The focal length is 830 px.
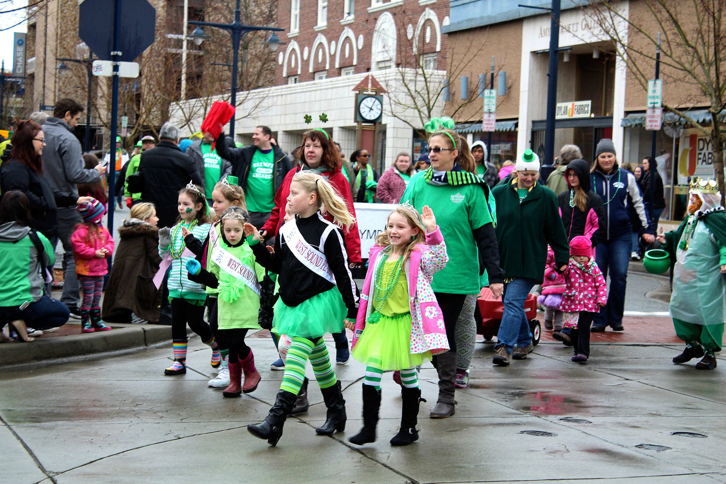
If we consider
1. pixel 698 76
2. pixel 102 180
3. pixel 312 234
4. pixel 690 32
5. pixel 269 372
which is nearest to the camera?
pixel 312 234

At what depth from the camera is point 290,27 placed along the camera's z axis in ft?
139

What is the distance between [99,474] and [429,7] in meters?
28.9

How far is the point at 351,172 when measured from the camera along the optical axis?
43.7 feet

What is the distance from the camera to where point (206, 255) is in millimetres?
6258

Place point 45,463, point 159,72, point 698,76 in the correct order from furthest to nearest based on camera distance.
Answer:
point 159,72, point 698,76, point 45,463

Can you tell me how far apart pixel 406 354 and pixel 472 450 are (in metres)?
0.65

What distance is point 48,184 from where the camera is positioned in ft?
24.6

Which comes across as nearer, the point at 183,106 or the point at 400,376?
the point at 400,376

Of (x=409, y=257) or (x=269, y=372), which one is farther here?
(x=269, y=372)

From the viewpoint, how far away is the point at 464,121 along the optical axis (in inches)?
1110

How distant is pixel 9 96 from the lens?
50031mm

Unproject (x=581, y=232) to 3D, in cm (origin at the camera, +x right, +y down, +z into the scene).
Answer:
(223, -10, 842)

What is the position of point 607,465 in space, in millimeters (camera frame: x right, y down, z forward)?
(1294, 1184, 4387)

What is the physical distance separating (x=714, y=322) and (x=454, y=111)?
21.3 metres

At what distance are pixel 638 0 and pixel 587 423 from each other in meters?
18.4

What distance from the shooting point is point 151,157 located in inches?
377

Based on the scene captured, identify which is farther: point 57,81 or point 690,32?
point 57,81

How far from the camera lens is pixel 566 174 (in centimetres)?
831

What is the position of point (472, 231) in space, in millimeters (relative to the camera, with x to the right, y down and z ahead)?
(744, -70, 5629)

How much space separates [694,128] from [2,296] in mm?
17639

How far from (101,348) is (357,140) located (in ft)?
33.0

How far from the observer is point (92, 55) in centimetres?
3167
